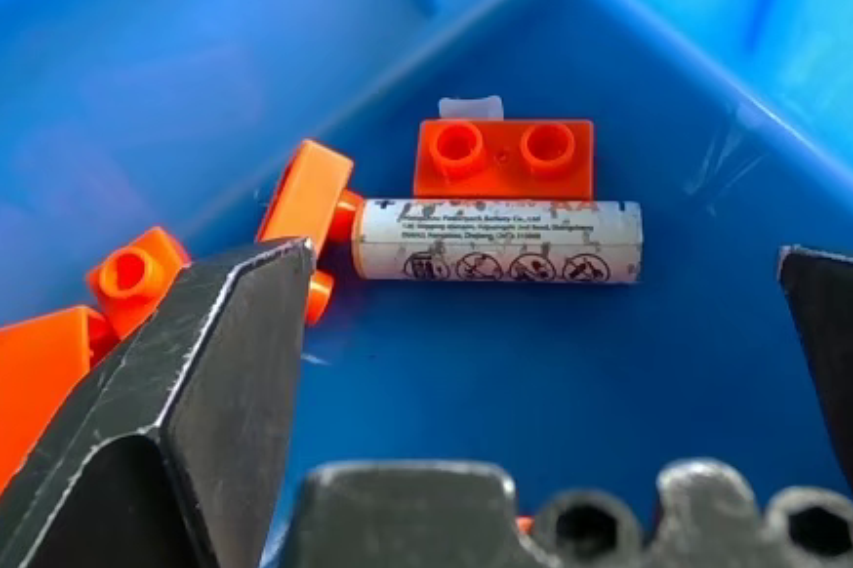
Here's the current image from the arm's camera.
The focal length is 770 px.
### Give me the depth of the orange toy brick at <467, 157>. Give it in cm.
About 14.0 cm.

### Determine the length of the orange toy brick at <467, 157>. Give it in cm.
About 3.2 cm.

